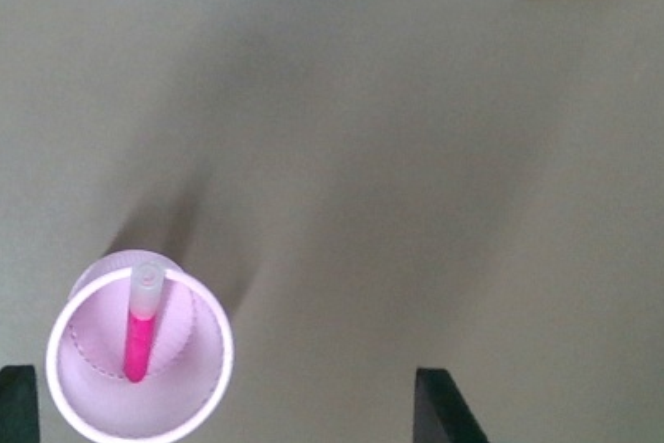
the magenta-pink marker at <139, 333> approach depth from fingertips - 170 mm
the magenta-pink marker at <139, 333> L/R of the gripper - left
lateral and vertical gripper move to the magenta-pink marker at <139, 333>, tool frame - 57 mm left, then 44 mm down
